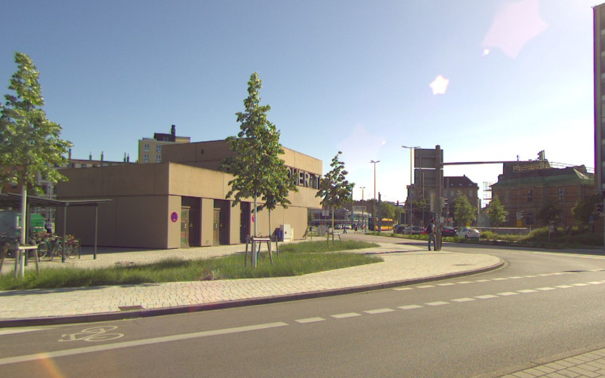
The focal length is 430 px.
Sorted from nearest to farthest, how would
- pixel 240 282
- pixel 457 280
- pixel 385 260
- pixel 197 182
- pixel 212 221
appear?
pixel 240 282
pixel 457 280
pixel 385 260
pixel 197 182
pixel 212 221

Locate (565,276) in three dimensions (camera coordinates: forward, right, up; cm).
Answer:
(1128, 699, -223)

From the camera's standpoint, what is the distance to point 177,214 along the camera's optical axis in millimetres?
23892

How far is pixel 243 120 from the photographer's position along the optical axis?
13884mm

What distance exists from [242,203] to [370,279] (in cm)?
2149

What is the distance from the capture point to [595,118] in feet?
242

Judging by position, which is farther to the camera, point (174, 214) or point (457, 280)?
point (174, 214)

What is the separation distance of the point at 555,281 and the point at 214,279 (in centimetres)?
832

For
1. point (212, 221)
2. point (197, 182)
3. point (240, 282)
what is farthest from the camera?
point (212, 221)

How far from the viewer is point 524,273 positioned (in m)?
12.2

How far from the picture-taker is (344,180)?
26.3m

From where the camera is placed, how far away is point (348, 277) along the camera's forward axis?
10.6 metres

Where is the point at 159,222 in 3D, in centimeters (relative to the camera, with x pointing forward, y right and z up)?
(2323, -777, -175)

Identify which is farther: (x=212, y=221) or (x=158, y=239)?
(x=212, y=221)

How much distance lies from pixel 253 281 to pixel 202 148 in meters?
24.8

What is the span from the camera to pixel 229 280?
10364 mm

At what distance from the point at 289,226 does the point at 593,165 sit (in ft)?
209

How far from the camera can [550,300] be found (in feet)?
25.6

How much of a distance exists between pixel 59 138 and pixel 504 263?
1508 cm

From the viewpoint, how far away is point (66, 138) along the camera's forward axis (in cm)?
1159

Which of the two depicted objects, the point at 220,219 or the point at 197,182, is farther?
the point at 220,219

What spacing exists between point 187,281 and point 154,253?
34.6 ft

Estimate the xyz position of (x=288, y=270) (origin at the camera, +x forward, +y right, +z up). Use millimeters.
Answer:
(12267, -414, -2248)
